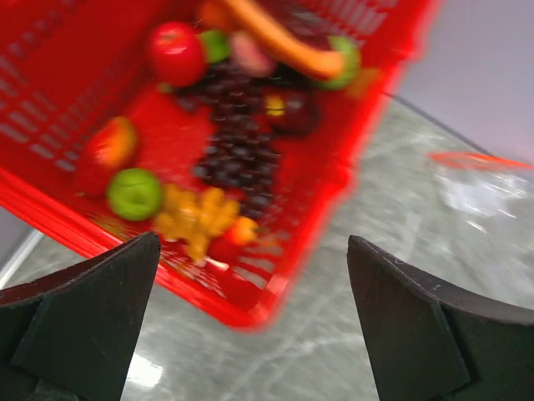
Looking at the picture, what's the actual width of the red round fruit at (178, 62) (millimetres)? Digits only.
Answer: 70
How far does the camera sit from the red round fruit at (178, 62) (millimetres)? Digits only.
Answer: 427
